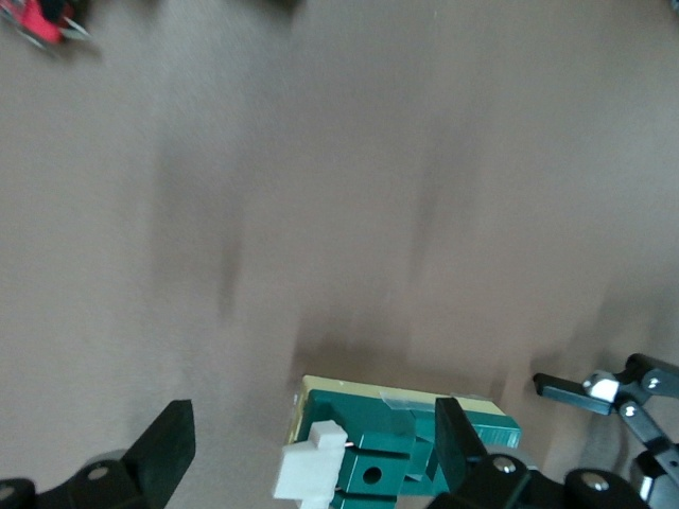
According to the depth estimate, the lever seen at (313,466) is 0.176 m from the camera.
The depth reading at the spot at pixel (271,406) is 0.213 m.
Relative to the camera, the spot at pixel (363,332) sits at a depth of 0.219 m.
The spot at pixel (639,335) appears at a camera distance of 0.269 m.
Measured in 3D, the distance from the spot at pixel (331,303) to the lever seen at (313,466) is 0.075 m.
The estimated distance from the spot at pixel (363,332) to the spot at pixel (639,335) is 0.192 m.
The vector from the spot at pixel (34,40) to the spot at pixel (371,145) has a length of 0.146 m.
